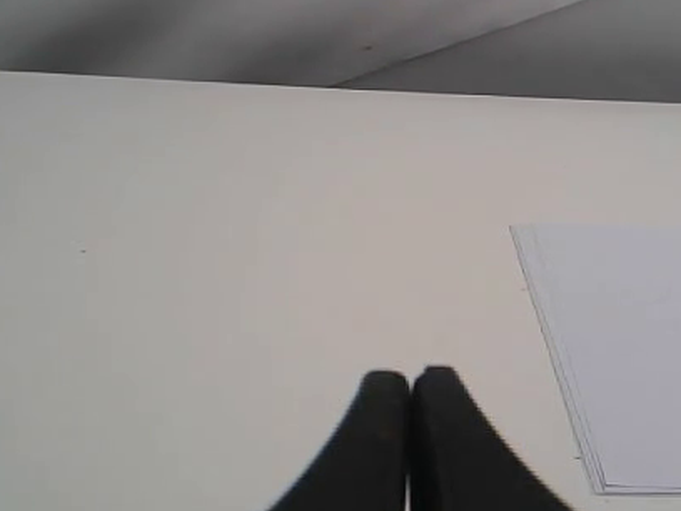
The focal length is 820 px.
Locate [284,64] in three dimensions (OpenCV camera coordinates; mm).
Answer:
(-54, -185, 799)

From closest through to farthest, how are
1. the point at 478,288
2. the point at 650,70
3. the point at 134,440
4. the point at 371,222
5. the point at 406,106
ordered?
the point at 134,440 < the point at 478,288 < the point at 371,222 < the point at 406,106 < the point at 650,70

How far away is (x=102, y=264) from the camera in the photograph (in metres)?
0.482

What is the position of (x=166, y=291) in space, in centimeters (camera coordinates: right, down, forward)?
(-9.5, 2.0, 46.0)

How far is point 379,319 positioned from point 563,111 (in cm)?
32.2

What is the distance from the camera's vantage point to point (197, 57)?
31.59 inches

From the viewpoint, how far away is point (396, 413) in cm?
10.0

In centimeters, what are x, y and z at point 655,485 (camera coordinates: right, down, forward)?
(13.8, 10.0, 35.4)

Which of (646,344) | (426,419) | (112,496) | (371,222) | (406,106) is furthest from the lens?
(406,106)

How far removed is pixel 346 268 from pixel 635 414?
18.0cm

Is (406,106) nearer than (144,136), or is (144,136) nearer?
(144,136)

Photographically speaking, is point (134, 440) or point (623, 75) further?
point (623, 75)

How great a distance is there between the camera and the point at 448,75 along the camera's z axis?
2.618 ft

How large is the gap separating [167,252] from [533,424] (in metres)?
0.235

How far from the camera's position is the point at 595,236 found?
51.1 cm

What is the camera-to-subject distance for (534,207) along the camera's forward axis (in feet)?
1.766

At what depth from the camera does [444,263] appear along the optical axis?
485 millimetres

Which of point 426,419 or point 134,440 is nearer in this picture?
point 426,419

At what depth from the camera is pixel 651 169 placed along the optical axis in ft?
1.931

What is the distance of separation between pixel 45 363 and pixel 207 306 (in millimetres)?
83

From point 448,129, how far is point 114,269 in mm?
286

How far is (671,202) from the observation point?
548 mm

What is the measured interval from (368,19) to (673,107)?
0.286 meters
